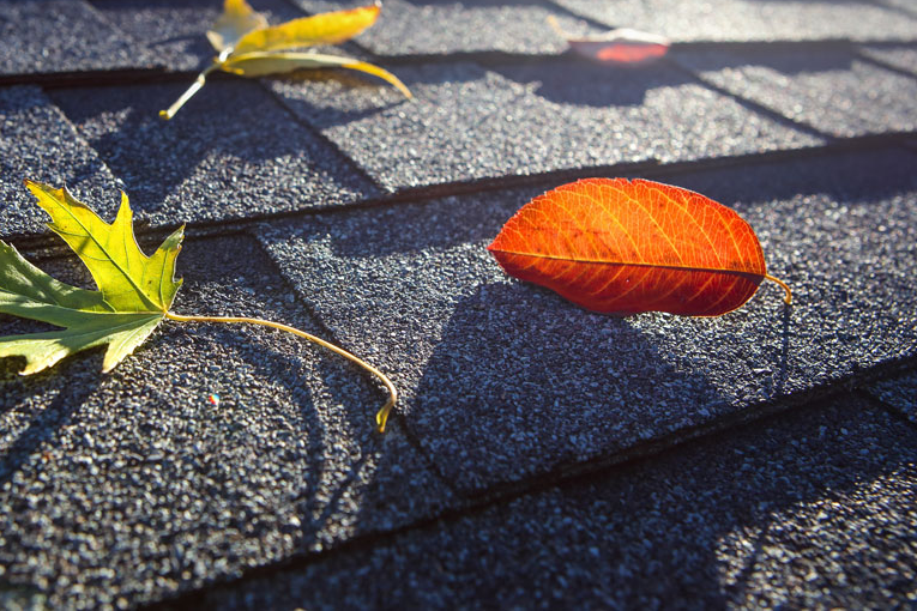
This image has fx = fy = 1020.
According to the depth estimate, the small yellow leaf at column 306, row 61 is 36.0 centimeters from the camera.
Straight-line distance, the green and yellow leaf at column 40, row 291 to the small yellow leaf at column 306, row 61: 15.5 centimeters.
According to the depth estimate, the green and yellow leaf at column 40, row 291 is 23.4 centimeters from the camera.
